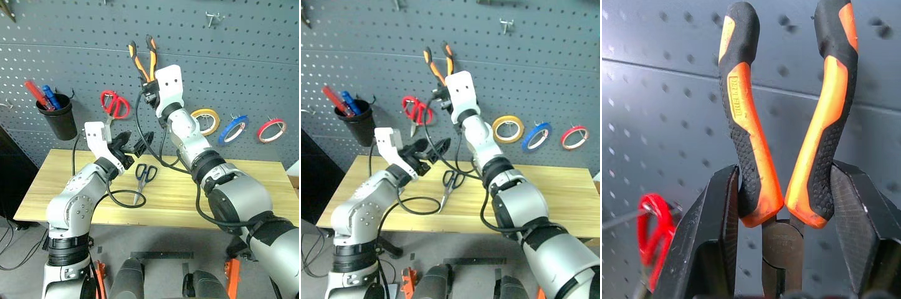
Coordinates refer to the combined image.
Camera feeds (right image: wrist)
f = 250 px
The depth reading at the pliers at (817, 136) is 8.3 centimetres.
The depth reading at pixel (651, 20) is 17.8 centimetres.
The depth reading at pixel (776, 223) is 8.7 centimetres.
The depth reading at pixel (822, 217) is 8.4 centimetres.
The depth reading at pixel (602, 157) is 23.8 centimetres.
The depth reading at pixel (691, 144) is 18.0 centimetres.
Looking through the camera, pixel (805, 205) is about 8.3 centimetres away.
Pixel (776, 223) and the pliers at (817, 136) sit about 3.4 centimetres from each other.
